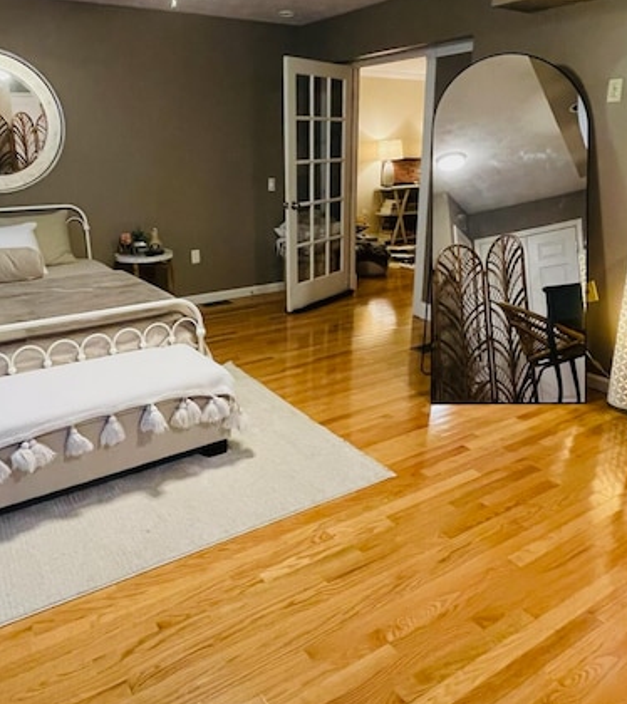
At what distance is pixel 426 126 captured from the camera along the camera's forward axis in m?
5.13

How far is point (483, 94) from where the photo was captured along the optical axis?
12.5 feet

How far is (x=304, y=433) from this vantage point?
319cm

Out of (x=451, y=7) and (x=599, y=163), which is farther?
(x=451, y=7)

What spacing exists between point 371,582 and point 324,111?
14.5ft

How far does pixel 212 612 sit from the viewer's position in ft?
6.30

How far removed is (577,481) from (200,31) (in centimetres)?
460

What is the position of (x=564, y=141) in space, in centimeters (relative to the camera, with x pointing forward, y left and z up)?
(366, -133, 111)

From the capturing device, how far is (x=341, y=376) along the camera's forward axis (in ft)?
13.2

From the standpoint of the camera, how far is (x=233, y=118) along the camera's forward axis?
5.76 metres

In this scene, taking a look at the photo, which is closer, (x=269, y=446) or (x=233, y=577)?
(x=233, y=577)

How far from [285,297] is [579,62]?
9.28ft

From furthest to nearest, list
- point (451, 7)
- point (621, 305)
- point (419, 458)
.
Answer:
point (451, 7), point (621, 305), point (419, 458)

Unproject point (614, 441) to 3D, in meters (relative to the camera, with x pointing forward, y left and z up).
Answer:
(3.18, -1.48, -0.46)

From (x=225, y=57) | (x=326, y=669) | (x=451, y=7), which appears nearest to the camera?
(x=326, y=669)

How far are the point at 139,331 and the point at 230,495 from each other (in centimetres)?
101

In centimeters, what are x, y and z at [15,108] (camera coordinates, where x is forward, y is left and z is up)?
(461, 216, 174)

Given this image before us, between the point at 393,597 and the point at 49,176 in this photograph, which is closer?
the point at 393,597

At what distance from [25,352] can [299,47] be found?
429 cm

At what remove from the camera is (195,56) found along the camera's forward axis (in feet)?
17.8

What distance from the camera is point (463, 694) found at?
1642 mm

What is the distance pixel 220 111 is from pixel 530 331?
347 cm

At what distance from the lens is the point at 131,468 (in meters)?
2.68
